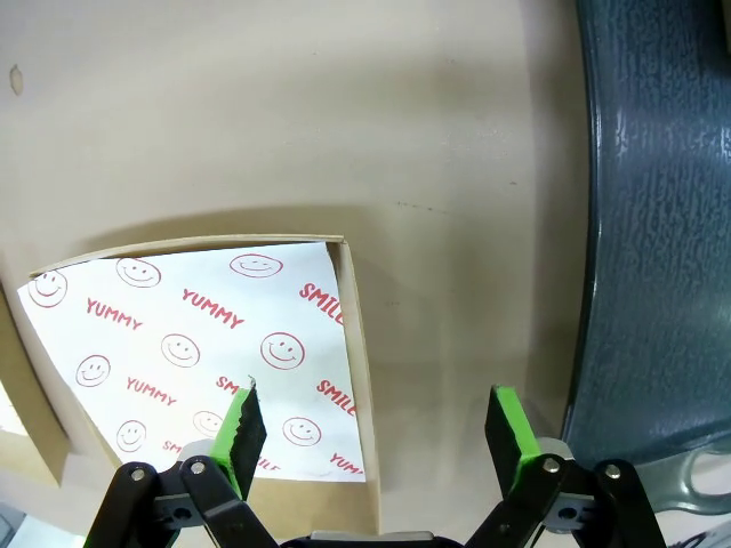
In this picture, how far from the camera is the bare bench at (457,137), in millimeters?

About 126mm.

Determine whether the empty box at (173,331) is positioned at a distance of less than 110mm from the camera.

No.

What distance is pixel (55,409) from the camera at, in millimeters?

About 193mm.

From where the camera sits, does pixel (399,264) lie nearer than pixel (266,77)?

No.

